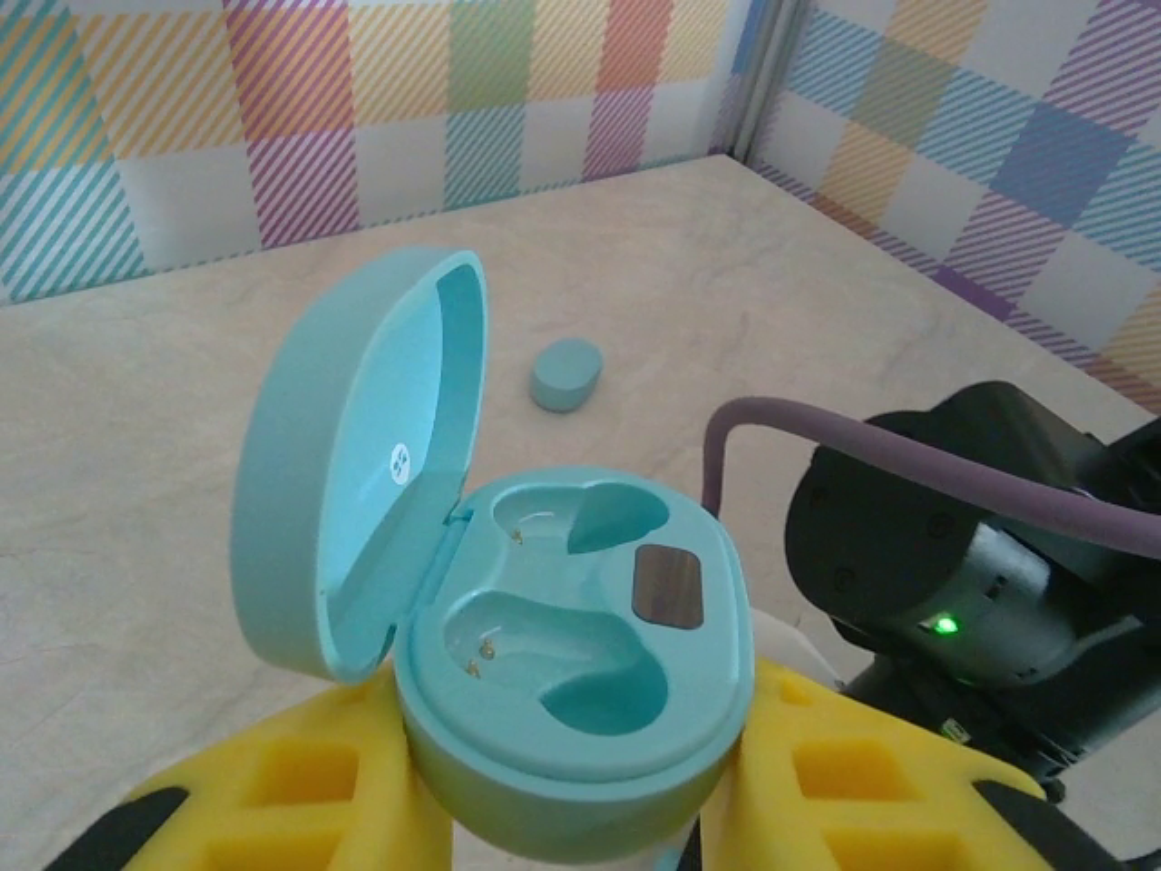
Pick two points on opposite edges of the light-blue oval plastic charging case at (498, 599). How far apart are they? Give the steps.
True span ≈ 6.1 cm
Edge pixels: (276, 355), (694, 814)
Span in pixels = sqrt((694 - 276)^2 + (814 - 355)^2) = 621 px
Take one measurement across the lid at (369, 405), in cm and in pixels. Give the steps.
True span ≈ 4.8 cm
Edge pixels: (296, 670), (413, 249)
Span in pixels = sqrt((413 - 296)^2 + (670 - 249)^2) = 437 px
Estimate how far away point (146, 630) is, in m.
0.333
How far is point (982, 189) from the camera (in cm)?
72.4
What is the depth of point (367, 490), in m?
0.093
